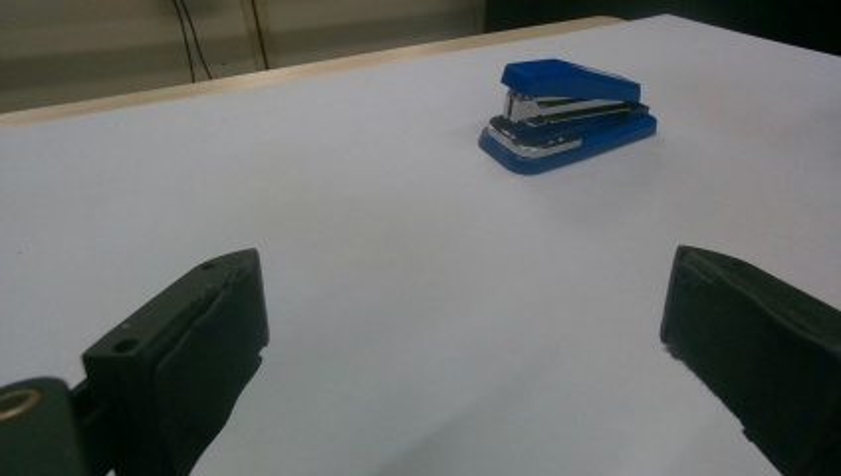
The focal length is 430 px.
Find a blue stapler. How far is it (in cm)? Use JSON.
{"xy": [576, 114], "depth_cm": 29.0}
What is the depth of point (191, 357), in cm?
6.6
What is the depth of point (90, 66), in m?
1.139
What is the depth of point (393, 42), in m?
1.627
